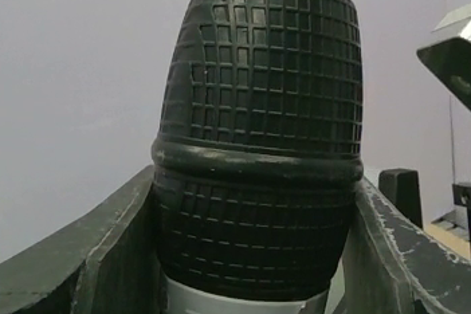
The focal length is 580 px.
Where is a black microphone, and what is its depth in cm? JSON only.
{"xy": [258, 168], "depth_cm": 10.9}
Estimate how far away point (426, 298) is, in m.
0.071
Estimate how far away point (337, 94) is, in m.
0.120
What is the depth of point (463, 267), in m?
0.086
